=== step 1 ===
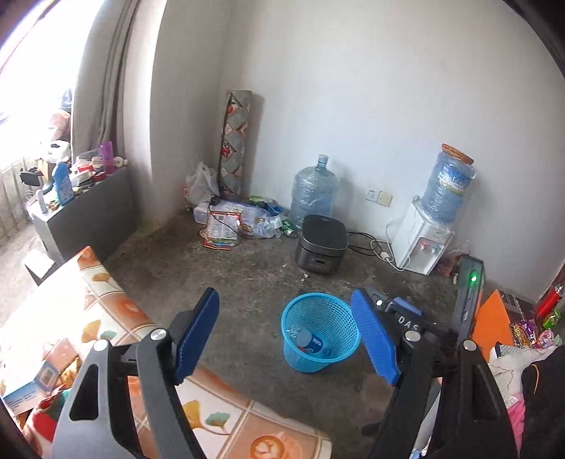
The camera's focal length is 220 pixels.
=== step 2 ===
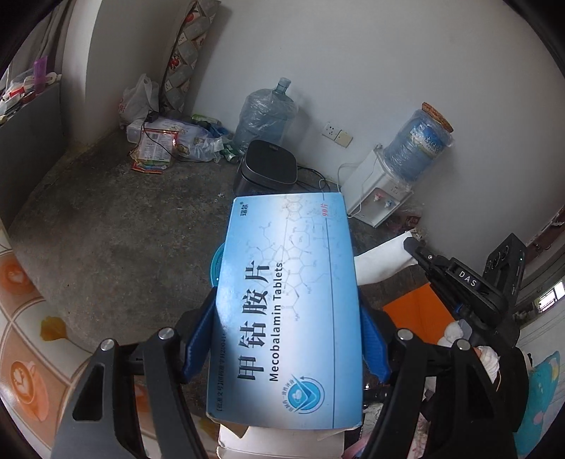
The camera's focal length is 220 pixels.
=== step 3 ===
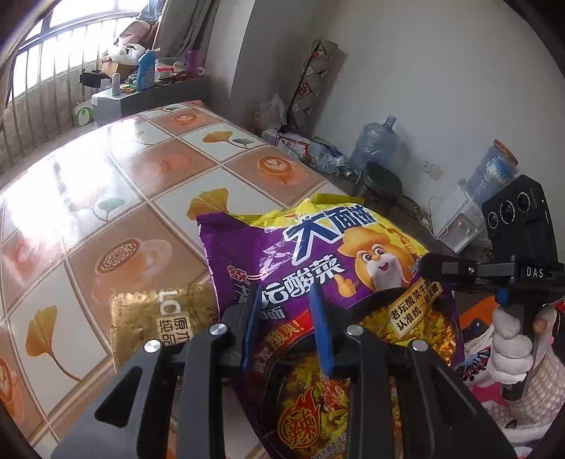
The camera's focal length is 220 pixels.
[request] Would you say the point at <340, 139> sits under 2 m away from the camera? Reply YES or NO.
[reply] YES
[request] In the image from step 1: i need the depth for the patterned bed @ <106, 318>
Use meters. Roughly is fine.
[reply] 0.24 m
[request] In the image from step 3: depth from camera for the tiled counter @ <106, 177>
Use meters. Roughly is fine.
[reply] 0.18 m
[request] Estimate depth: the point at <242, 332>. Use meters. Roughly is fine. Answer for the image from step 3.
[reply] 0.08 m
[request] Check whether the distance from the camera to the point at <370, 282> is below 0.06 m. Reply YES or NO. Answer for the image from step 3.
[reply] NO
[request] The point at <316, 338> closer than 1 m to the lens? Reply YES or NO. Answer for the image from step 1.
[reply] YES
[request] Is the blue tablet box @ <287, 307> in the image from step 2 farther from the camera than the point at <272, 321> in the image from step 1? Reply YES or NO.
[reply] NO
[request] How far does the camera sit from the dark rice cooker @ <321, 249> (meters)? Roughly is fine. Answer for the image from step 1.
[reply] 0.97 m
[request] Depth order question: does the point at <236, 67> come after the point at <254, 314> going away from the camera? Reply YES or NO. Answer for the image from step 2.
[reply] YES
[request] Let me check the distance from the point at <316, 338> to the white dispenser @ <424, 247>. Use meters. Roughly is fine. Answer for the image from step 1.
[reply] 0.88 m
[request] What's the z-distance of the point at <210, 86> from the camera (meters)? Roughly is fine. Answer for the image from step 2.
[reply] 1.00 m
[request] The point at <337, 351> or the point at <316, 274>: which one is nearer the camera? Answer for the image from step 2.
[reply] The point at <337, 351>
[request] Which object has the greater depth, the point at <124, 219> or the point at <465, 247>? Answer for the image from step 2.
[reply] The point at <465, 247>
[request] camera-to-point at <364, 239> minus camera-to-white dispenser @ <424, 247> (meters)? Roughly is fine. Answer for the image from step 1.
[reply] 0.32 m
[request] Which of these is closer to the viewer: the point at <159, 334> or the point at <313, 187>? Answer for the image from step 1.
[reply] The point at <159, 334>
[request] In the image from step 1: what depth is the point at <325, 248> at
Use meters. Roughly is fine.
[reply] 0.97 m
